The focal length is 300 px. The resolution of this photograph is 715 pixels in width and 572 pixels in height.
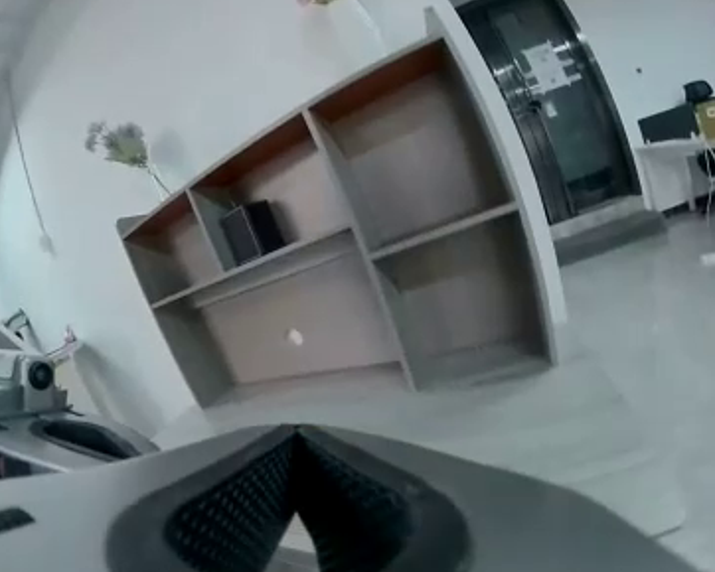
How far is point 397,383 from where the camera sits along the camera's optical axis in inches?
21.88

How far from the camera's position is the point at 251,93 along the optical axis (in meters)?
0.57

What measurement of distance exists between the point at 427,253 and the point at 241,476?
1.710 feet

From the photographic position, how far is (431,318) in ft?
1.91

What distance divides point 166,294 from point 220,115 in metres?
0.47

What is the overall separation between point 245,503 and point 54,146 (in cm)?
162.9

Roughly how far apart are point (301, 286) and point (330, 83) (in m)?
0.43

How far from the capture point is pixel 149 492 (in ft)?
0.17

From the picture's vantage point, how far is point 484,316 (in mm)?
558

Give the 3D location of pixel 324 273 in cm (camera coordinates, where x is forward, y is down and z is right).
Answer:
(62.3, -2.7, -6.7)

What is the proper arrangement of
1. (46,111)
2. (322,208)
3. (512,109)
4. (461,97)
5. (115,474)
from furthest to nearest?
(512,109) → (46,111) → (322,208) → (461,97) → (115,474)

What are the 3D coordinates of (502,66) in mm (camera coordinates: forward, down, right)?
(2499, -2107, 1493)

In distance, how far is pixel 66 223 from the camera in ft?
3.02

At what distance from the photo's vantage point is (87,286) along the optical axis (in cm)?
96.7

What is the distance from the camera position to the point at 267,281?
0.66m

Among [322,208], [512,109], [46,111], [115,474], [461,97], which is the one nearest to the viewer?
[115,474]

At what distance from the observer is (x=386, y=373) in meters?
0.60

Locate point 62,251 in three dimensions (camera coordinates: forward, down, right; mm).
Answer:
(981, -166, -1349)

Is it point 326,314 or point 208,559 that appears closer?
point 208,559

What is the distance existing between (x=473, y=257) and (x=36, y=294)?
2.23 metres

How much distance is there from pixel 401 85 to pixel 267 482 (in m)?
0.58

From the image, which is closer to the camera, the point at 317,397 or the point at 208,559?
the point at 208,559

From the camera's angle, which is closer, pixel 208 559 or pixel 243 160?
pixel 208 559
